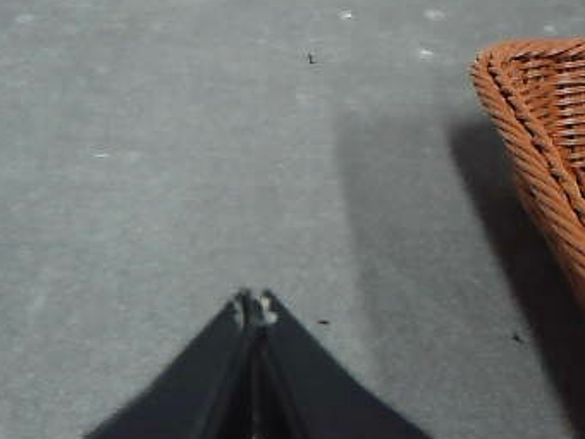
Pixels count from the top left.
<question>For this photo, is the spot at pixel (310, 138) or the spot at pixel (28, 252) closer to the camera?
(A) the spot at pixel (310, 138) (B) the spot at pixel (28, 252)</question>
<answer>(B) the spot at pixel (28, 252)</answer>
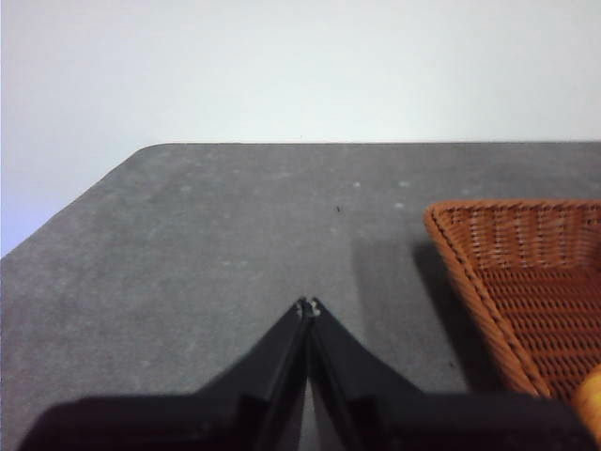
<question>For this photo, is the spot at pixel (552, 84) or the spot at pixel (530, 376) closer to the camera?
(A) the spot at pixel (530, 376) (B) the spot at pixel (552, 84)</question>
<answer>(A) the spot at pixel (530, 376)</answer>
